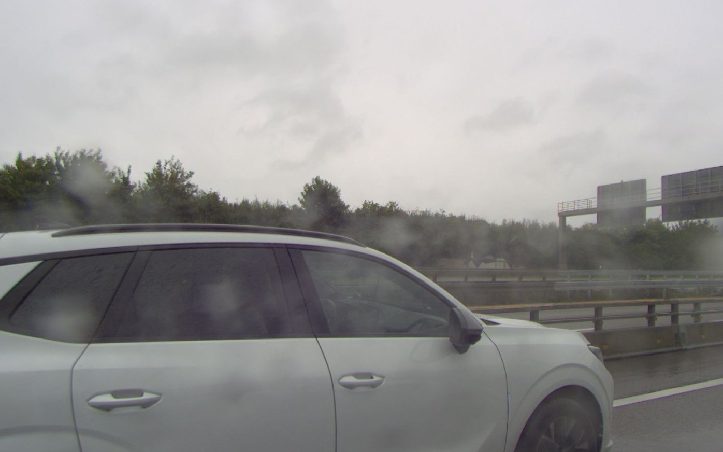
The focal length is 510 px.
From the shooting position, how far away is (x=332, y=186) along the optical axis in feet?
147

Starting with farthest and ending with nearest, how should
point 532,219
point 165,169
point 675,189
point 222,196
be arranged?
point 532,219
point 675,189
point 222,196
point 165,169

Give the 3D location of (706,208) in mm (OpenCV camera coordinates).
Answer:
(30323, -1401, 46992)

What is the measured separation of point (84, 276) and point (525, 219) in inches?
2435

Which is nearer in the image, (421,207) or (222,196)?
(222,196)

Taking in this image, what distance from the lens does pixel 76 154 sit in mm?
33832

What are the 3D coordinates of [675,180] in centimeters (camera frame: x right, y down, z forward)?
(2898, -403, 4940)

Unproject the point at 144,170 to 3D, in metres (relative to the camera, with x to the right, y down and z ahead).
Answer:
(-16.80, -4.13, 38.70)

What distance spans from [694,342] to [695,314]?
49 centimetres

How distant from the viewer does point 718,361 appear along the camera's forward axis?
34.7 ft

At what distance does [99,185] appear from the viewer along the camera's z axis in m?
34.1

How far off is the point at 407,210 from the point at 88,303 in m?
51.4

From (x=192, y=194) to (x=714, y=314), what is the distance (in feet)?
118

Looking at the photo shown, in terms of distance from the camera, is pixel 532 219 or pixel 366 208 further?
pixel 532 219

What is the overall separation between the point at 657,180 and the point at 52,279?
56.9 m

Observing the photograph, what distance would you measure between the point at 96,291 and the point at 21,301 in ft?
0.80

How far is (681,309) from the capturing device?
9.58m

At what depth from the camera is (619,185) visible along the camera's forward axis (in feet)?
176

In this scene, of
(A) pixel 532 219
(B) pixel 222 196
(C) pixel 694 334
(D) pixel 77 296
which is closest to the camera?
(D) pixel 77 296

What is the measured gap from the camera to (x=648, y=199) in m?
49.9

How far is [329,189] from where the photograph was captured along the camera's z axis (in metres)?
45.0

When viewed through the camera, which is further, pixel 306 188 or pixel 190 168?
pixel 306 188

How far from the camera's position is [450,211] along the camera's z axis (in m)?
61.2
